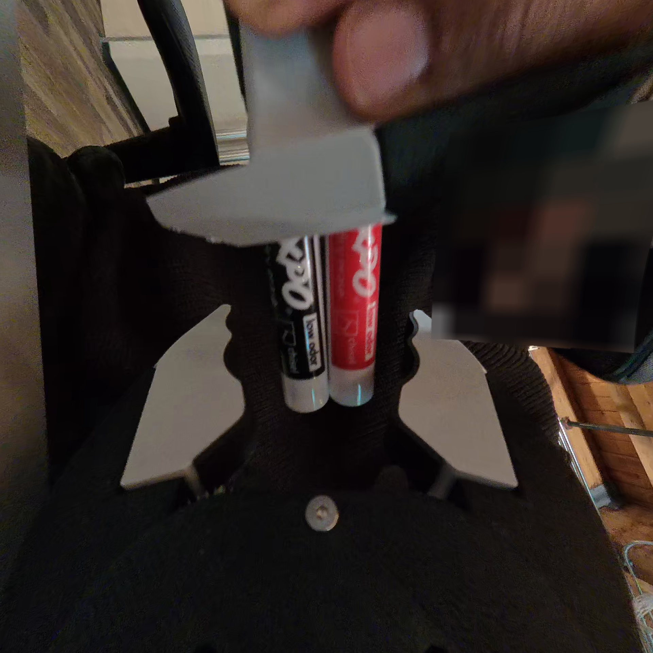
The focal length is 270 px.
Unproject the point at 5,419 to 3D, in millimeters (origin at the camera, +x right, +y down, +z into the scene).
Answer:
(-79, 23, 68)

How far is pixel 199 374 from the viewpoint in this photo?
0.281ft

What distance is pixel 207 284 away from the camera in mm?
212

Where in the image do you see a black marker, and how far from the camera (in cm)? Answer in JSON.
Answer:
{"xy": [300, 318], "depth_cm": 8.7}

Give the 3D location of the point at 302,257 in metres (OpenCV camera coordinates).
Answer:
(-0.007, -0.019, 0.077)

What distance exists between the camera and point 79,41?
178.5 centimetres

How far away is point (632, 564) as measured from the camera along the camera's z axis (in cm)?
213.7

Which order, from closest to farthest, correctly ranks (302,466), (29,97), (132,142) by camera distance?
(302,466) < (132,142) < (29,97)

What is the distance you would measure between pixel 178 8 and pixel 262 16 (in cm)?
30.5

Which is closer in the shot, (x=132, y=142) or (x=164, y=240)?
(x=164, y=240)

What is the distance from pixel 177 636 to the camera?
3.7 centimetres

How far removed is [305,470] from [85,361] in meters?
0.166

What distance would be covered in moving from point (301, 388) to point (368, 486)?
164mm

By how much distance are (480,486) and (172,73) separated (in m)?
0.338

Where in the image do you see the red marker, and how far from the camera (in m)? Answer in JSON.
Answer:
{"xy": [353, 300], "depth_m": 0.085}

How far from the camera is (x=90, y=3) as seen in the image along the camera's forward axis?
6.920 ft

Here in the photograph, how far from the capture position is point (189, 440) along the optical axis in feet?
0.219

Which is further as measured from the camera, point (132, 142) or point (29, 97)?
point (29, 97)

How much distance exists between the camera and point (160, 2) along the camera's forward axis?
19.3 centimetres
